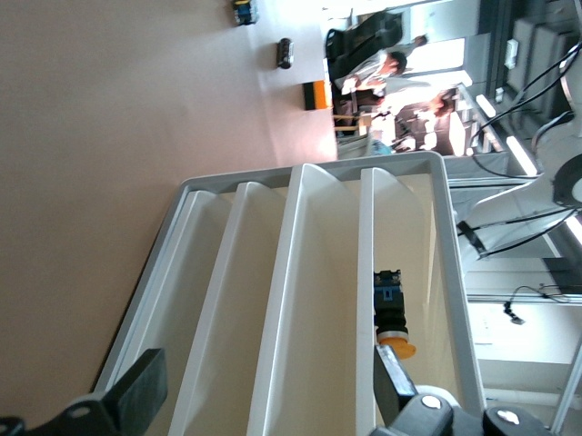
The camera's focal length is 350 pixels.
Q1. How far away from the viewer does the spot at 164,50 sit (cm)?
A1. ~39.3 cm

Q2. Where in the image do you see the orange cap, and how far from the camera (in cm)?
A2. 393,313, 32.0 cm

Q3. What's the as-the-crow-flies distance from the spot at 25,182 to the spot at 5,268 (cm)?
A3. ~5.9 cm

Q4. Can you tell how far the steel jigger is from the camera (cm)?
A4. not found

